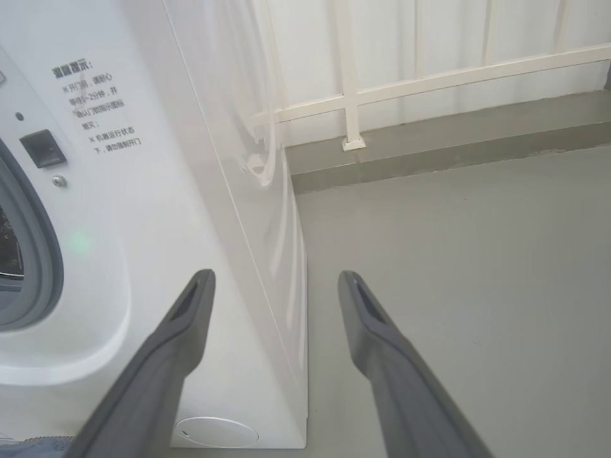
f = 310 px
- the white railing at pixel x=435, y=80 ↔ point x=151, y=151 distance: 106.1 cm.
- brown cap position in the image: Not in this picture.
